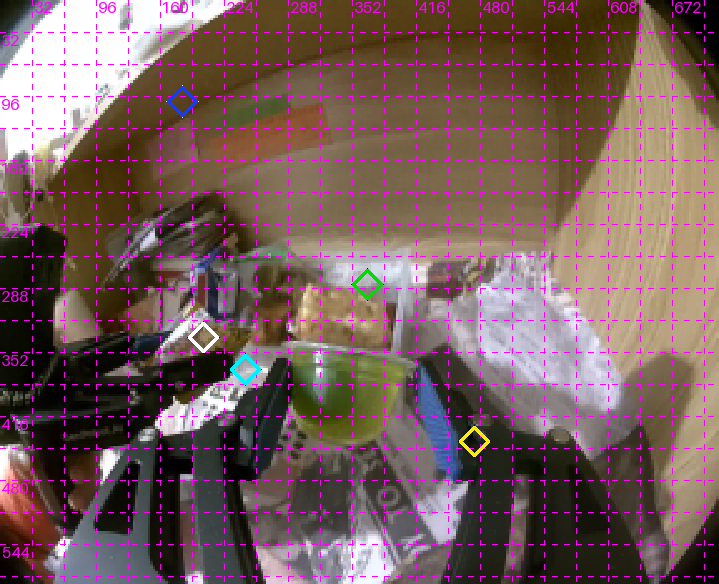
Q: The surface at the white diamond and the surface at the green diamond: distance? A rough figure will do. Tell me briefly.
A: That's roughly 28 centimetres.
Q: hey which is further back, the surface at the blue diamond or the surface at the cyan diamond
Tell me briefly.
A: Looks like the surface at the blue diamond.
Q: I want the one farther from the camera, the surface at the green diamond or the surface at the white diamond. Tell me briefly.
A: The surface at the green diamond lies farther out.
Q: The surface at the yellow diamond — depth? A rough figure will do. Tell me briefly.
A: About 7 centimetres from the camera.
